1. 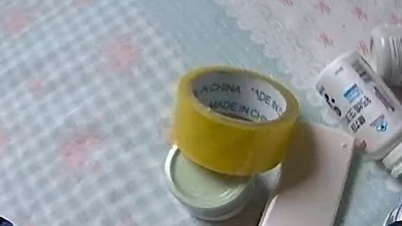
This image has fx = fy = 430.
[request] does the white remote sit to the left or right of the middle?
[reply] right
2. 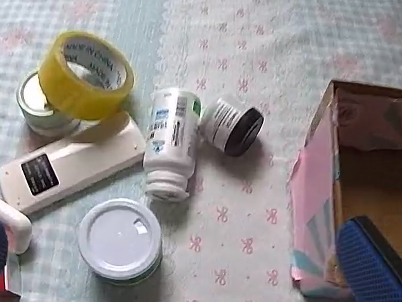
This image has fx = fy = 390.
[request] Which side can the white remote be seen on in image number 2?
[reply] left
